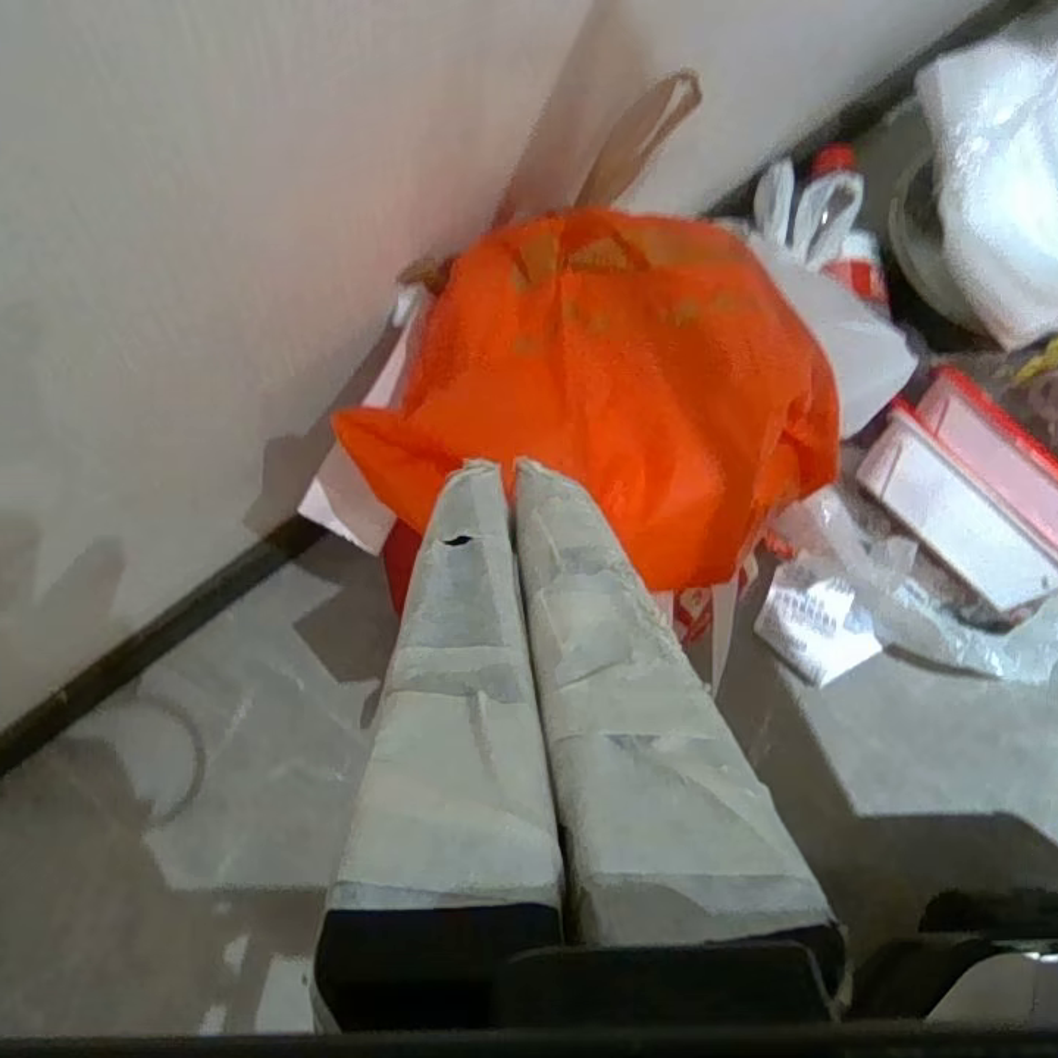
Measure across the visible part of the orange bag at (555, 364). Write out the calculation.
Physical size ≈ 19.8 cm
Endpoints: (455, 261), (743, 557)
Size in the image = √((743 - 455)² + (557 - 261)²) = 413 px
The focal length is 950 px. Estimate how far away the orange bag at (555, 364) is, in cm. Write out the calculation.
Distance = focal length · physical size / size in the image = 950 · 19.8 / 413 = 45.5 cm
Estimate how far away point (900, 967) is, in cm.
43.5
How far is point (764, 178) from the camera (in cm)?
75.7
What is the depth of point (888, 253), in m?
0.742
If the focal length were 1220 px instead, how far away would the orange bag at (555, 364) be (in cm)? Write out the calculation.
Distance = focal length · physical size / size in the image = 1220 · 19.8 / 413 = 58.5 cm
